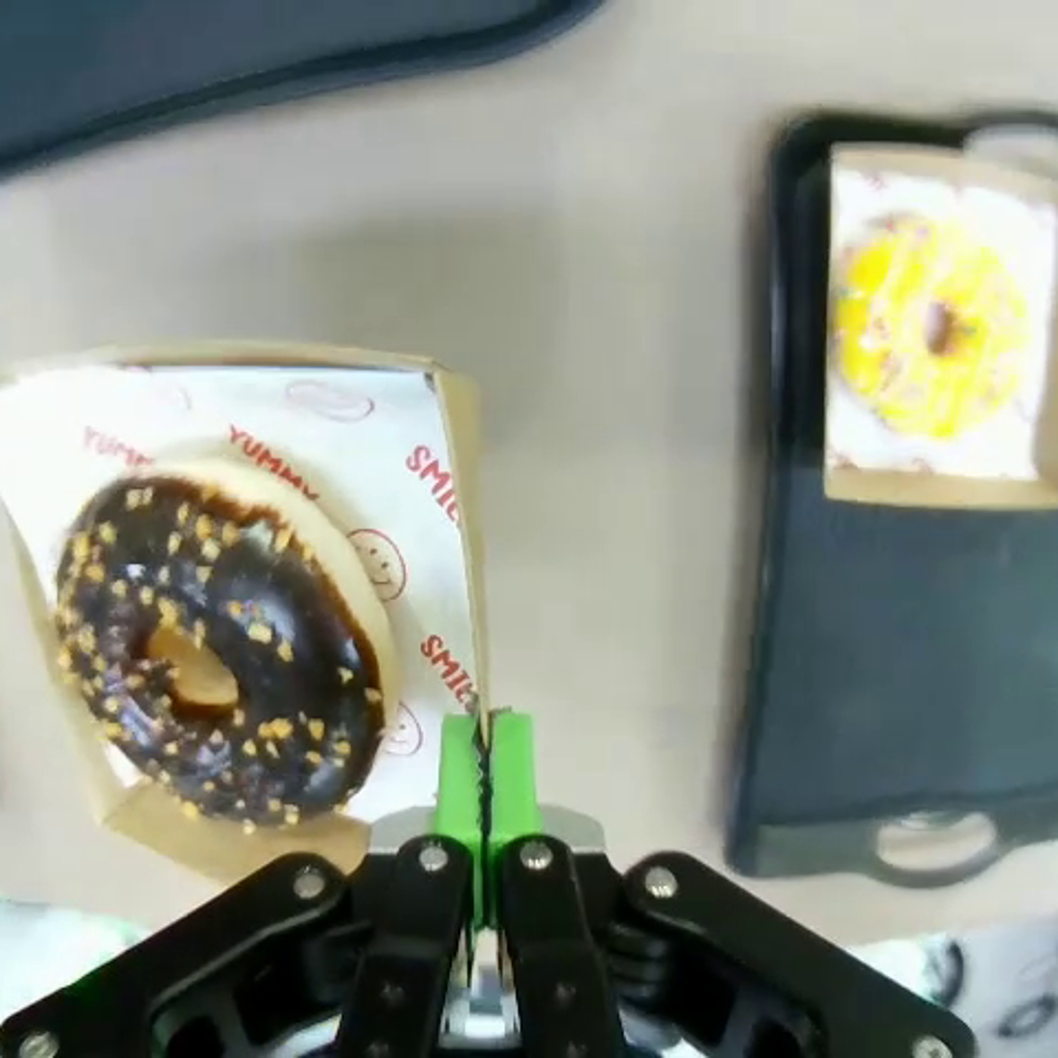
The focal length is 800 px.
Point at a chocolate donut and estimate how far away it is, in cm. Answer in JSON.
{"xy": [221, 618], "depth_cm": 16.4}
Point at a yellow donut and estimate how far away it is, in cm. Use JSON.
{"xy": [933, 336], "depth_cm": 28.4}
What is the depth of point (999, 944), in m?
1.635
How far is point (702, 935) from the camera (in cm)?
9.7
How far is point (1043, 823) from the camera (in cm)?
39.6
